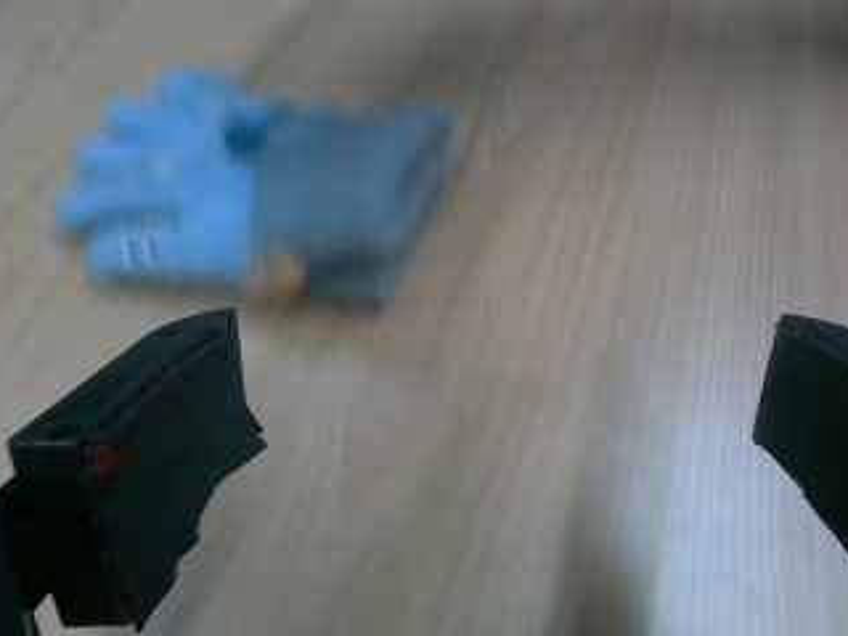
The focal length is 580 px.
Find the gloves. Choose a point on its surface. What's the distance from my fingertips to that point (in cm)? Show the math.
Where the fingertips would meet: at (496, 356), depth ≈ 11.4 cm
Gloves: at (245, 200), depth ≈ 18.3 cm
Ahead = object depth - fingertip depth = 18.3 - 11.4 = 6.9 cm
Right of the fingertips ≈ -7.4 cm
Down from the fingertips ≈ -4.5 cm
Straight-line distance = √(ahead² + right² + down²) = √(6.9² + (-7.4)² + (-4.5)²) = 11.1 cm
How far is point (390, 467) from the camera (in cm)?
14.6
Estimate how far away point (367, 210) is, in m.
0.17
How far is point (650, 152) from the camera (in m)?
0.21
